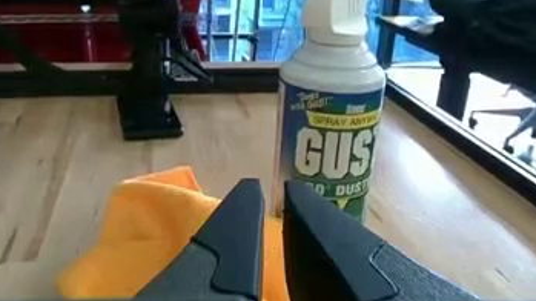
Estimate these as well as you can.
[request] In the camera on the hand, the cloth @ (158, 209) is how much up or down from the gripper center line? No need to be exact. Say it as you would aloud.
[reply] Down: five inches.
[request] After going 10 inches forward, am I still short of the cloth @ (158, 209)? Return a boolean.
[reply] False
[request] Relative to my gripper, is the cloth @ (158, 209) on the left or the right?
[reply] Left.
